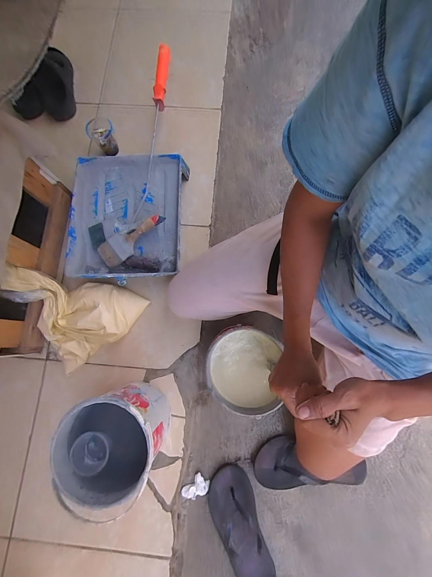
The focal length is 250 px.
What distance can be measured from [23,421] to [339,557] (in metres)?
0.826

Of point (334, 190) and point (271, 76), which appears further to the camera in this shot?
point (271, 76)

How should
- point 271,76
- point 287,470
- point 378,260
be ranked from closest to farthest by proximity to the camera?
point 378,260
point 287,470
point 271,76

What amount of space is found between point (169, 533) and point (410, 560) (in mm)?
566

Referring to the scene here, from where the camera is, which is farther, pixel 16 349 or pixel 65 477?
pixel 16 349

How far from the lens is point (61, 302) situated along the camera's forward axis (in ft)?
2.083

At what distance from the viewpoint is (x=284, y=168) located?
31.39 inches

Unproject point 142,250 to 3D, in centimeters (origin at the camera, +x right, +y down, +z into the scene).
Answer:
(-19.4, -9.9, 66.4)

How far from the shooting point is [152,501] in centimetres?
57.5

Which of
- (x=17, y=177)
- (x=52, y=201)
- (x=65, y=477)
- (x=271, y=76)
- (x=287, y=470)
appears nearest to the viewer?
(x=65, y=477)

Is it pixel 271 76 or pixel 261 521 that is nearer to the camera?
pixel 261 521

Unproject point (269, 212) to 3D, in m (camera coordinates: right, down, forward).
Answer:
(0.164, -0.234, 0.770)

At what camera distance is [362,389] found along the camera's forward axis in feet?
0.923

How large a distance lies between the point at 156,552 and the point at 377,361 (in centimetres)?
62.2

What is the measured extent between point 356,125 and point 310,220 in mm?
144

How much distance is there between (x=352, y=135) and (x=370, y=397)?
266mm

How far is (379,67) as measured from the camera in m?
0.174

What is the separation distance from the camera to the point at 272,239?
1.580 feet

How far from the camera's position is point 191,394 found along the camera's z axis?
61.4cm

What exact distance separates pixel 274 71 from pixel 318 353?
0.977 m

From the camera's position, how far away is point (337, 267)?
396 mm

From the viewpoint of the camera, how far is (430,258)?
0.231 meters

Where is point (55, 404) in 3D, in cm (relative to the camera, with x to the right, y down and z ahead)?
(-39.9, 29.0, 62.7)
